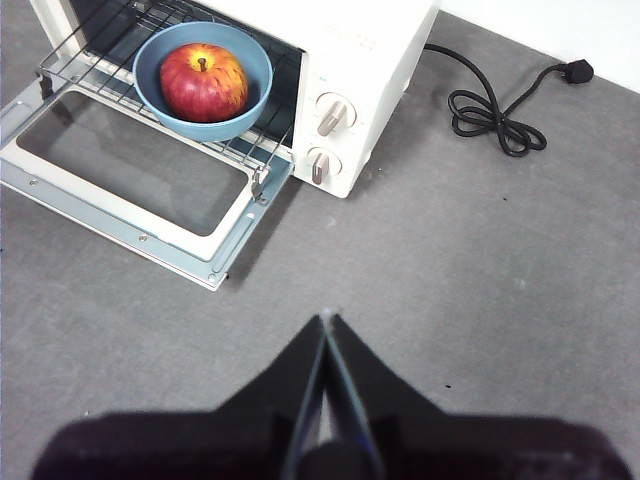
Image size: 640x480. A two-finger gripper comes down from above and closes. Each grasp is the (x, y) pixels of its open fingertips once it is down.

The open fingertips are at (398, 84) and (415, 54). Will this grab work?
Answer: No

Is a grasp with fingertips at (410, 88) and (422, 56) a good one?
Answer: No

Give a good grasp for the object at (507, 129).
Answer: [[465, 103], [479, 82]]

